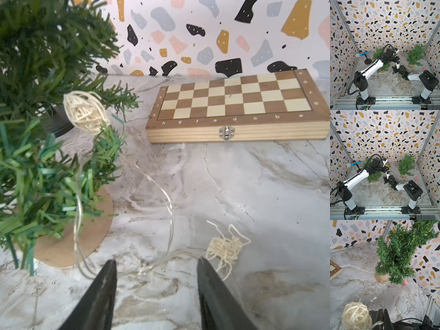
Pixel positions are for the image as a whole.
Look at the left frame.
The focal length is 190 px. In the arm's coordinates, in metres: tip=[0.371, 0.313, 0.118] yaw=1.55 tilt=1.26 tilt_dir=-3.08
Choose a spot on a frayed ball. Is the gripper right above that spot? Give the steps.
Frayed ball: at (224, 248)
Spot straight below the gripper: (184, 308)
Gap right in the picture ≈ 0.045 m
Gap up in the picture ≈ 0.044 m
Picture right, in the arm's axes = (cos(yaw), sin(yaw)) = (cos(1.55), sin(1.55)) = (0.021, 1.000)
Picture up, in the arm's axes = (-sin(yaw), cos(yaw)) = (-1.000, 0.021)
Move = gap right × picture right + gap up × picture up = 0.045 × (0.021, 1.000) + 0.044 × (-1.000, 0.021) = (-0.043, 0.046) m
Target = tip + move = (0.371, 0.313) + (-0.043, 0.046) = (0.328, 0.359) m
Length of the move = √((-0.043)² + 0.046²) = 0.063 m
Lined up (within 0.02 m)? 0.063 ≥ 0.02, so no
